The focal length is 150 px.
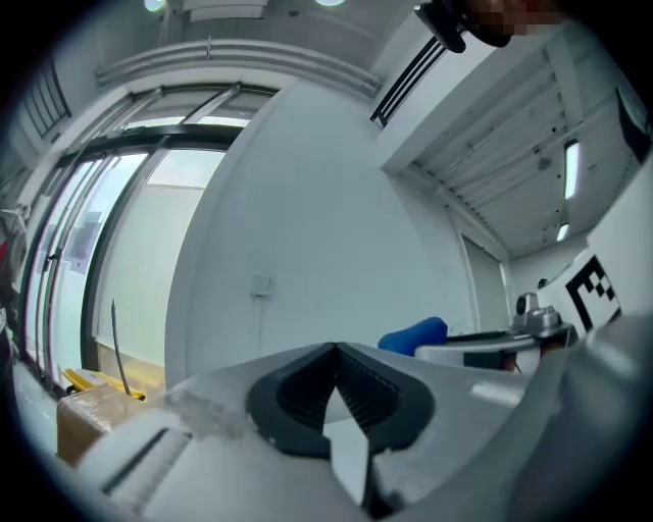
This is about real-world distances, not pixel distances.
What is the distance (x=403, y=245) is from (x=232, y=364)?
112.9 centimetres

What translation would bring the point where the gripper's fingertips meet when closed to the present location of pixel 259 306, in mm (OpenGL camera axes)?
(-293, -107, -456)

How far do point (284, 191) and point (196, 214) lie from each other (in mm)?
440

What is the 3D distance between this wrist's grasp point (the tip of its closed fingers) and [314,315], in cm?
55.9

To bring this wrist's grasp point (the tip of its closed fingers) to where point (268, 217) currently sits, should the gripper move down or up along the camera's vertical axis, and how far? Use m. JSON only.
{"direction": "up", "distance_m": 0.281}

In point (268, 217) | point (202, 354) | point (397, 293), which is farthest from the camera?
point (397, 293)

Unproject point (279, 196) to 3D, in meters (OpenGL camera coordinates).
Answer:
(-0.273, 0.359, -0.733)

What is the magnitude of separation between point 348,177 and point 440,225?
1039mm

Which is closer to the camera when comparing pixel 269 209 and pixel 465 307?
pixel 269 209

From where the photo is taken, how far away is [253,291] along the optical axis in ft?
1.852

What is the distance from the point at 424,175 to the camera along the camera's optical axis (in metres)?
1.310

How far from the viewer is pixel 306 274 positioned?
0.678 meters

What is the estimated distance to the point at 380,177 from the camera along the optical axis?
44.39 inches

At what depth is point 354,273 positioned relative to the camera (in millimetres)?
774

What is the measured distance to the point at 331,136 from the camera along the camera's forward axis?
3.516 ft

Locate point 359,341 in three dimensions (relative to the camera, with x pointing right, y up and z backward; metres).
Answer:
(0.130, -0.356, -0.682)

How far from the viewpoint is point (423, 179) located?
1.280m

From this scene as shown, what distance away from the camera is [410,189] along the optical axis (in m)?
1.284

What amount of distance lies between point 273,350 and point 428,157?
6.537ft

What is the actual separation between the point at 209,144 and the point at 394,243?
1.764 meters

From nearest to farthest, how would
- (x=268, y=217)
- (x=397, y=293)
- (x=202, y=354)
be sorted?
1. (x=202, y=354)
2. (x=268, y=217)
3. (x=397, y=293)

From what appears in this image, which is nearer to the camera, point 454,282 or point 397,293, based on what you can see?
point 397,293

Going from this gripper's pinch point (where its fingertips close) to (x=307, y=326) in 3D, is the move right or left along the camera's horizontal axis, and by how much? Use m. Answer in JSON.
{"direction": "left", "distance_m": 0.110}

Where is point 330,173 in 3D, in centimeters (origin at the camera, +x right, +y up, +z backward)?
(-1.3, 59.9, -91.6)

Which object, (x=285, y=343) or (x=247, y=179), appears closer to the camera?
(x=285, y=343)

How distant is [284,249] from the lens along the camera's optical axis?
670 millimetres

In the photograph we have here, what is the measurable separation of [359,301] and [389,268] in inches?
11.37
